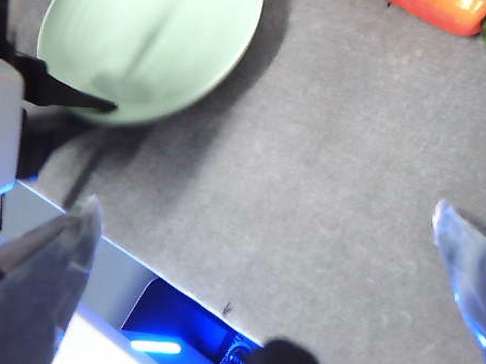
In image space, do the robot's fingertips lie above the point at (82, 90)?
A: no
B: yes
A: no

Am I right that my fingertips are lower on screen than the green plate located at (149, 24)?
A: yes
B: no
A: yes

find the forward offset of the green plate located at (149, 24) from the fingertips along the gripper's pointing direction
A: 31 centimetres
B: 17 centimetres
A: 31 centimetres

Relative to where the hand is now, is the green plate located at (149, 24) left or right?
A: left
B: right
A: left

